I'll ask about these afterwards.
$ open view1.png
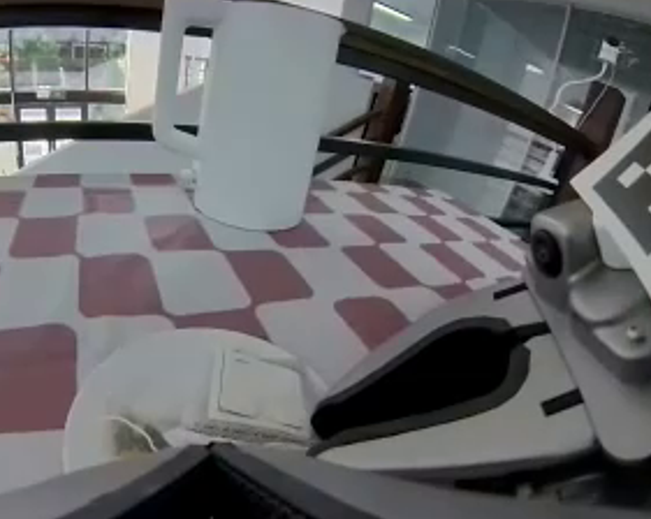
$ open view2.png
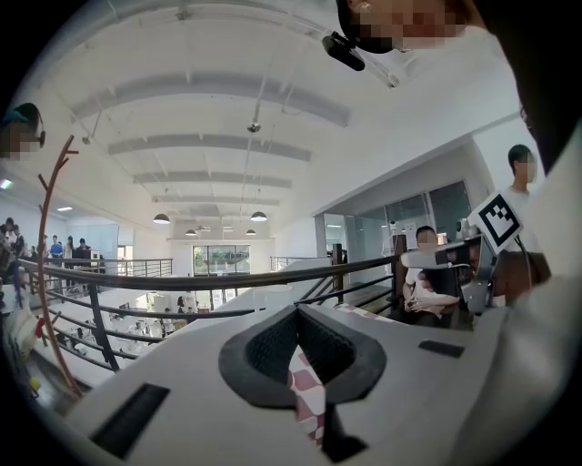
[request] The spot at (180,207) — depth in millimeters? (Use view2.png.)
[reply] That's 5054mm.
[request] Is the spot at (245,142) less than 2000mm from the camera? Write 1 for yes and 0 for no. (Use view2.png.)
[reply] 0
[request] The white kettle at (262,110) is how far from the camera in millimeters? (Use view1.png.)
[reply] Roughly 331mm.
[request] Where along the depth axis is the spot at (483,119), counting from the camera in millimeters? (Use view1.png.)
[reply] I'd say 4014mm.
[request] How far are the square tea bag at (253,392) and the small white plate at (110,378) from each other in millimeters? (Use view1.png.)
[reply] ~79mm
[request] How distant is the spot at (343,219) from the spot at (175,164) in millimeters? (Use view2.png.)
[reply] 5687mm or so.
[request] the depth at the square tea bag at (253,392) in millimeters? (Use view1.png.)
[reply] About 163mm.
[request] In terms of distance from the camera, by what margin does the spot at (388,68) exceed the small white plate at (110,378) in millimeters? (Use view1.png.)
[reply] About 531mm.
